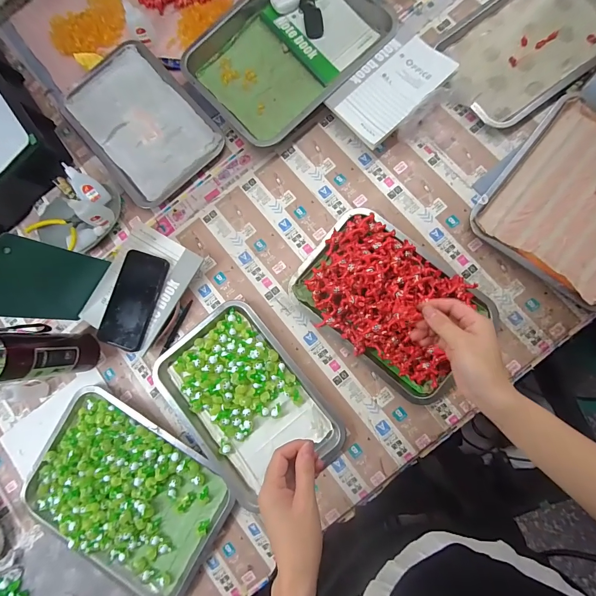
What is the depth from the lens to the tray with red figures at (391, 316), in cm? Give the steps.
Edges: (298, 269), (446, 390)
Actual size across the view ≈ 31.2 cm
Apparent size = √((446 - 298)² + (390 - 269)²) = 191 px
Focal length ≈ 320 px
Distance from the camera = focal length × actual size / apparent size = 320 × 31.2 / 191 = 52.3 cm
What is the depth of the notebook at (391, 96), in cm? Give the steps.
Edges: (348, 127), (432, 47)
Actual size across the view ≈ 19.9 cm
Apparent size = √((432 - 348)² + (127 - 47)²) = 116 px
Distance from the camera = focal length × actual size / apparent size = 320 × 19.9 / 116 = 54.9 cm
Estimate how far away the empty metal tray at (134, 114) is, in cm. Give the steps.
Edges: (93, 68), (189, 181)
Actual size across the view ≈ 28.8 cm
Apparent size = √((189 - 93)² + (181 - 68)²) = 148 px
Distance from the camera = focal length × actual size / apparent size = 320 × 28.8 / 148 = 62.3 cm
